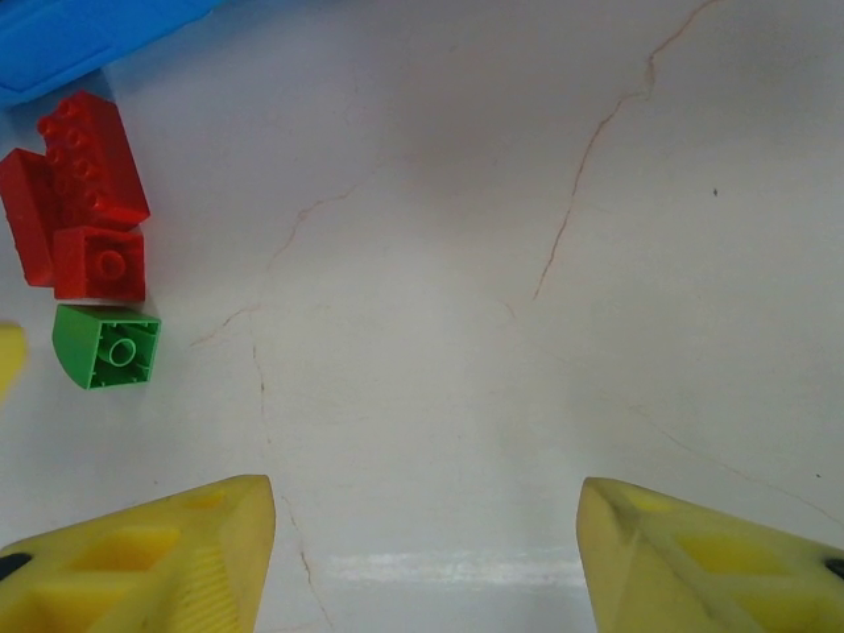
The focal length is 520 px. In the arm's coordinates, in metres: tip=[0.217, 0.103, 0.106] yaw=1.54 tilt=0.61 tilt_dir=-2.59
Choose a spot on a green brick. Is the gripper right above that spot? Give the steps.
Green brick: at (108, 346)
Spot straight below the gripper: (522, 420)
Error right in the picture ≈ -0.176 m
Error up in the picture ≈ 0.023 m
Picture right, in the arm's axes = (cos(yaw), sin(yaw)) = (cos(1.54), sin(1.54)) = (0.031, 1.000)
Picture up, in the arm's axes = (-sin(yaw), cos(yaw)) = (-1.000, 0.031)
Move = error right · picture right + error up · picture up = -0.176 · (0.031, 1.000) + 0.023 · (-1.000, 0.031) = (-0.028, -0.175) m
Goal = tip + move = (0.217, 0.103) + (-0.028, -0.175) = (0.189, -0.072) m
Distance to move = √((-0.028)² + (-0.175)²) = 0.177 m
Lined up (within 0.02 m)? 0.177 ≥ 0.02, so no
